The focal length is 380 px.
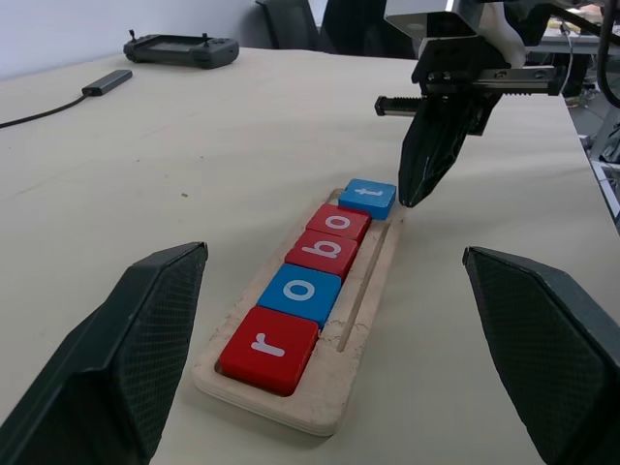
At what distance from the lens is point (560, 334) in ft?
0.213

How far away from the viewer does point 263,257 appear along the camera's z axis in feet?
0.671

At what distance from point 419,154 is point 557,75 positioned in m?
0.074

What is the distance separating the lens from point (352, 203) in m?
0.224

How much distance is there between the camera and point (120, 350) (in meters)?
0.058

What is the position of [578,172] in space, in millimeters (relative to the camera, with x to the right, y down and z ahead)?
(216, -50, 302)

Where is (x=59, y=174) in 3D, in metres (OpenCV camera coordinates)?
(-0.192, -0.046, 0.290)

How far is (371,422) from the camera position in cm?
13.3

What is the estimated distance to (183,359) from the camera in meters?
0.087

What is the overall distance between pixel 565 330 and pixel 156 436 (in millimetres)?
76

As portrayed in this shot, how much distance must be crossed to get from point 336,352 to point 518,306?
81 mm

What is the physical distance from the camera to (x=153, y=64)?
0.611 m

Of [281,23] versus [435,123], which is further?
[281,23]

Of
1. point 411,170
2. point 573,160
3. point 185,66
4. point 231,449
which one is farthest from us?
point 185,66

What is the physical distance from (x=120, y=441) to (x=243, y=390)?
0.072 m

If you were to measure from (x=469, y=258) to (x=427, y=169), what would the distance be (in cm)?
11.6

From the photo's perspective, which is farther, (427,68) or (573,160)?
(573,160)

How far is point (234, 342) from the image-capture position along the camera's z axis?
0.462 feet

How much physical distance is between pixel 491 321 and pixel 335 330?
0.245 feet

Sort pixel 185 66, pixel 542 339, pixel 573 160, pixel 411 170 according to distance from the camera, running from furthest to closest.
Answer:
pixel 185 66 > pixel 573 160 > pixel 411 170 > pixel 542 339

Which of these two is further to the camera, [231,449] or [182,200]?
[182,200]

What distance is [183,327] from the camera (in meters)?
0.084

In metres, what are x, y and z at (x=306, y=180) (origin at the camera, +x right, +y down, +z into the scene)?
(-0.002, -0.039, 0.277)
